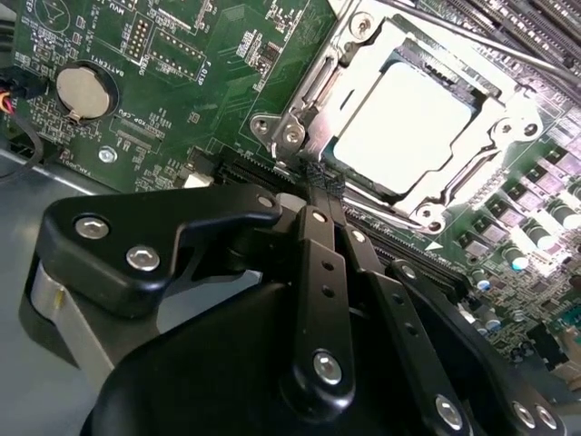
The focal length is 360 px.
more distant: the spot at pixel x=121, y=250 or the spot at pixel x=88, y=68 = the spot at pixel x=88, y=68
distance camera to the cpu cover seen at x=304, y=123 = 14 cm
measured depth of the spot at pixel x=235, y=113 = 15 cm
closer to camera (the spot at pixel x=162, y=403 vs the spot at pixel x=414, y=170) = the spot at pixel x=162, y=403
dist the cpu cover seen at x=304, y=123 to the spot at pixel x=162, y=403 = 11 cm
nearer the camera, the spot at pixel x=393, y=311 or the spot at pixel x=13, y=125 = the spot at pixel x=393, y=311
